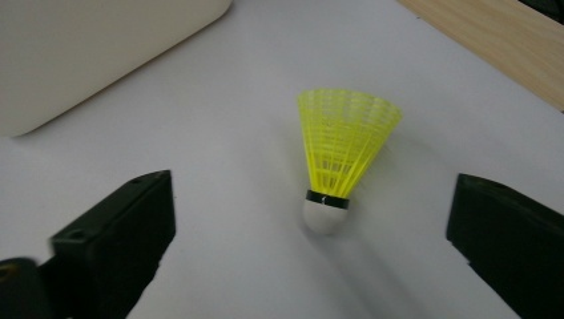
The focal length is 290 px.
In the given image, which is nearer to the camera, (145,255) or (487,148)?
(145,255)

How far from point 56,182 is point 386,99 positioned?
26.3cm

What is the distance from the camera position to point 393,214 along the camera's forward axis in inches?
7.29

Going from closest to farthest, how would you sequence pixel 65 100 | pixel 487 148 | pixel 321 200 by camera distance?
pixel 321 200
pixel 487 148
pixel 65 100

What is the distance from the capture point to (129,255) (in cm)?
6.7

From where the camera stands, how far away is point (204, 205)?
202 millimetres

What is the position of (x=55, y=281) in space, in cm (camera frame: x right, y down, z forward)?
(-4.5, 2.4, 5.7)

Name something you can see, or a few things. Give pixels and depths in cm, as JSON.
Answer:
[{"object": "shuttlecock", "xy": [339, 156], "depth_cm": 16.7}]

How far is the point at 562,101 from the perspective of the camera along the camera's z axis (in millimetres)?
202

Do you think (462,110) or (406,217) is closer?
(406,217)

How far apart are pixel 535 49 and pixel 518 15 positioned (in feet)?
0.135

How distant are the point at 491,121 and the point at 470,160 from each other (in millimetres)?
35

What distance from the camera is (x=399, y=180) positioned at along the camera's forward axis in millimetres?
193

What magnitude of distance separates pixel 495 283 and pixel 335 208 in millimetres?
97

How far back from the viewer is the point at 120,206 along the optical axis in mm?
68

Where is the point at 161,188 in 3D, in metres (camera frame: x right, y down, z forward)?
(-0.034, 0.008, 0.081)

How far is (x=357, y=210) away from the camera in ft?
0.619

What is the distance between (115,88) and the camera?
0.832 feet
